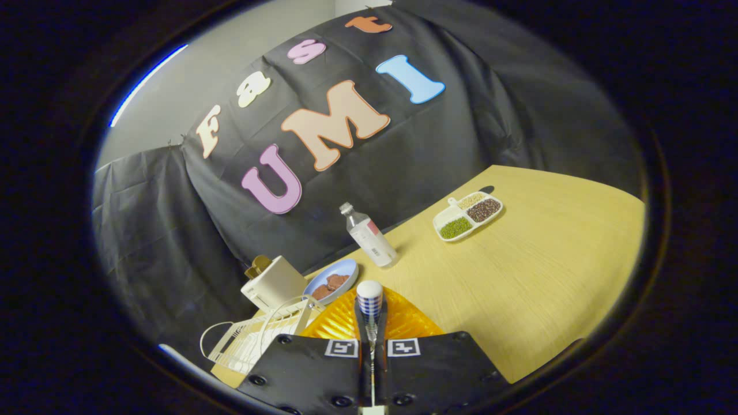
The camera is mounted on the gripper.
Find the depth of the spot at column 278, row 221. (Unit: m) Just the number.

0.815

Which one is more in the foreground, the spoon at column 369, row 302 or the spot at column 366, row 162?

spoon at column 369, row 302

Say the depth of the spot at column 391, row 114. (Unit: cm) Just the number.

60.9

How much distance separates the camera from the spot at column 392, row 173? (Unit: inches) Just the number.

27.4

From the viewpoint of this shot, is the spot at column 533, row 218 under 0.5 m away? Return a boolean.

True

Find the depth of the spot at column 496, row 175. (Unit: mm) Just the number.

484

